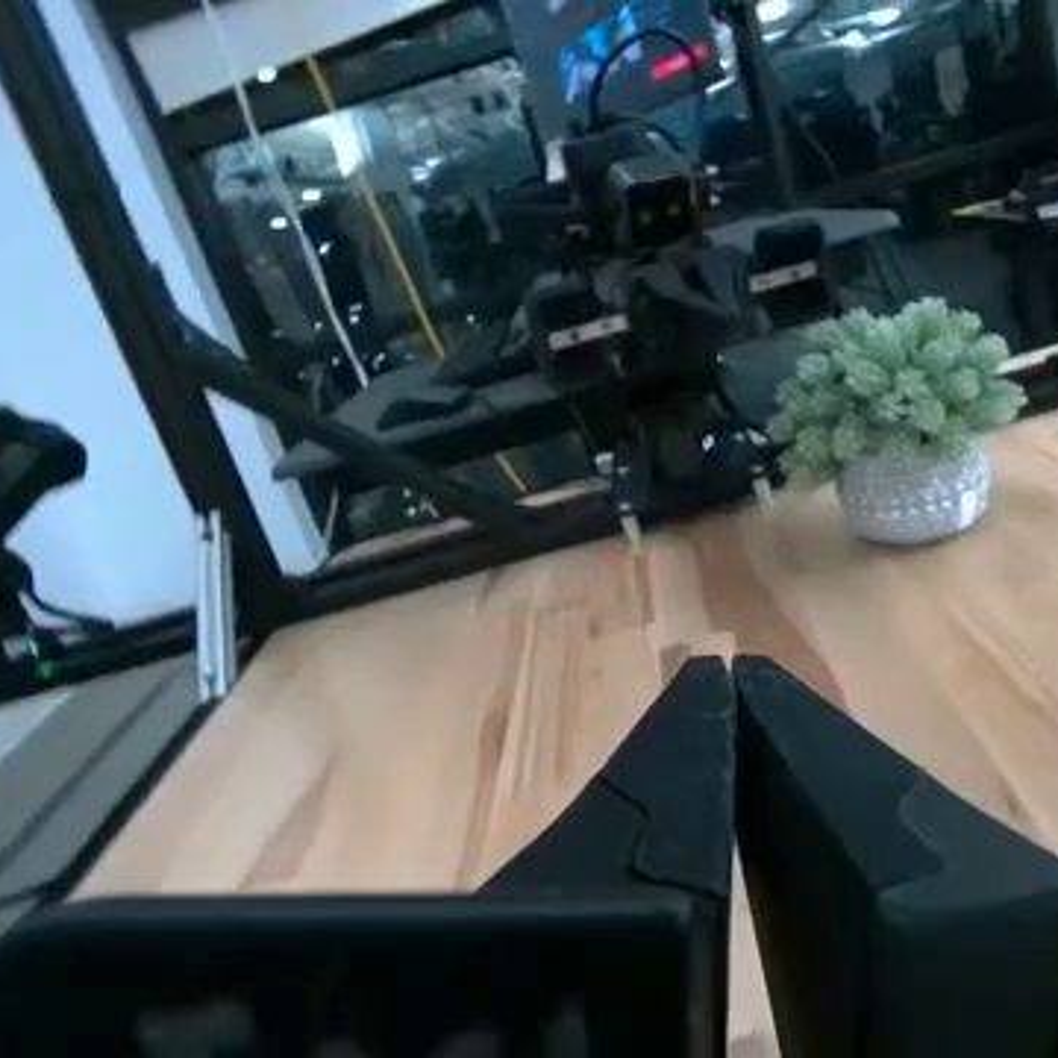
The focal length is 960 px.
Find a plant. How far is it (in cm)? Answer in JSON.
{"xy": [897, 386], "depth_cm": 53.5}
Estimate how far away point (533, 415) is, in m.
1.11
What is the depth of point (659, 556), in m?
0.69
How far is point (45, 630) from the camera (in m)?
0.81
